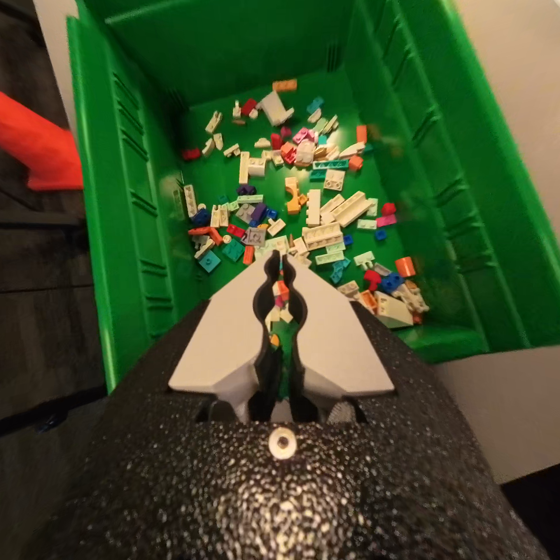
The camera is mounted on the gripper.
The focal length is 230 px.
- the green bin at pixel (x=127, y=212) depth value: 14.6 centimeters.
- the point at (x=198, y=56) depth value: 20.3 centimeters.
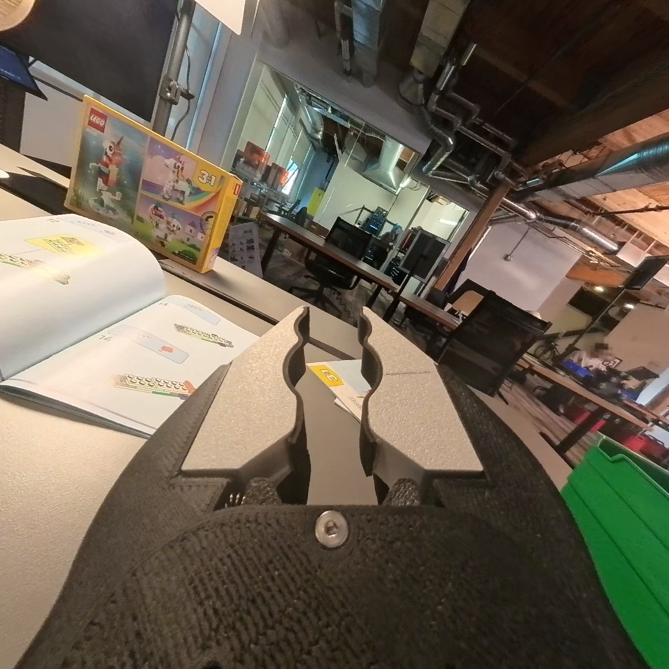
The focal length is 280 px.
- the grey table at pixel (x=54, y=470) depth value: 12.7 centimeters.
- the point at (x=570, y=356) depth value: 351.8 centimeters.
